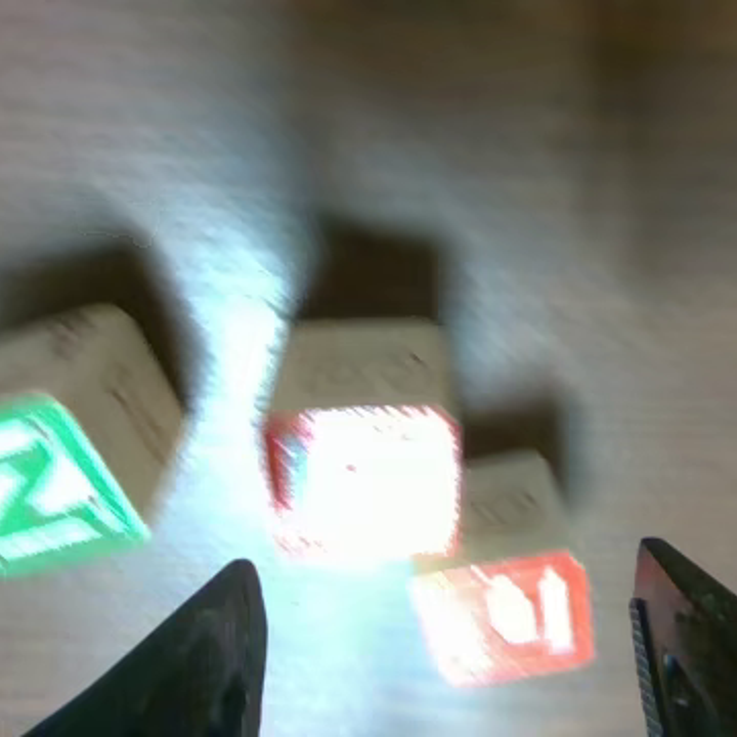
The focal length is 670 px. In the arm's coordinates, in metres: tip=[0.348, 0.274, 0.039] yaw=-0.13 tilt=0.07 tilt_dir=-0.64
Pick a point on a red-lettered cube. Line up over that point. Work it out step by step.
Red-lettered cube: at (500, 596)
Where the gripper would land: (425, 535)
Offset right in the picture ≈ 0.014 m
Offset up in the picture ≈ -0.017 m
Picture right, in the arm's axes = (cos(yaw), sin(yaw)) = (cos(-0.13), sin(-0.13)) = (0.992, -0.130)
Picture up, in the arm's axes = (-sin(yaw), cos(yaw)) = (0.130, 0.992)
Move = offset right × picture right + offset up × picture up = 0.014 × (0.992, -0.130) + (-0.017) × (0.130, 0.992) = (0.012, -0.019) m
New position = tip + move = (0.348, 0.274) + (0.012, -0.019) = (0.360, 0.255) m
Distance to move = √(0.012² + (-0.019)²) = 0.022 m
Lined up before moving (within 0.02 m)? 0.022 ≥ 0.02, so no
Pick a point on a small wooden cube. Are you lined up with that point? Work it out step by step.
Small wooden cube: at (35, 457)
Where the gripper would land: (425, 535)
Offset right in the picture ≈ -0.058 m
Offset up in the picture ≈ 0.018 m
Picture right, in the arm's axes = (cos(yaw), sin(yaw)) = (cos(-0.13), sin(-0.13)) = (0.992, -0.130)
Picture up, in the arm's axes = (-sin(yaw), cos(yaw)) = (0.130, 0.992)
Move = offset right × picture right + offset up × picture up = -0.058 × (0.992, -0.130) + 0.018 × (0.130, 0.992) = (-0.055, 0.025) m
New position = tip + move = (0.348, 0.274) + (-0.055, 0.025) = (0.293, 0.299) m
Distance to move = √((-0.055)² + 0.025²) = 0.060 m
Lined up (within 0.02 m)? 0.060 ≥ 0.02, so no
